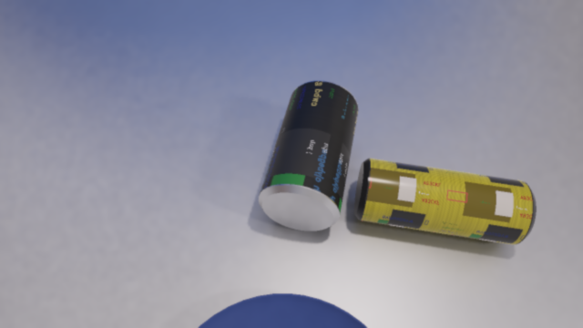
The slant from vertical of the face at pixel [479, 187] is 88°.
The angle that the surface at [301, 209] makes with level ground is 90°.
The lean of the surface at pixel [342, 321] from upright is 53°.
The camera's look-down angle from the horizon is 55°.
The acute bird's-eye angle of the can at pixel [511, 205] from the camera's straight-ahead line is 83°.
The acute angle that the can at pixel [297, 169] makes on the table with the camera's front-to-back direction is 11°.
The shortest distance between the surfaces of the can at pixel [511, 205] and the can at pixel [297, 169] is 1.1 centimetres.
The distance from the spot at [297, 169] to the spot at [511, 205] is 16.6 centimetres.
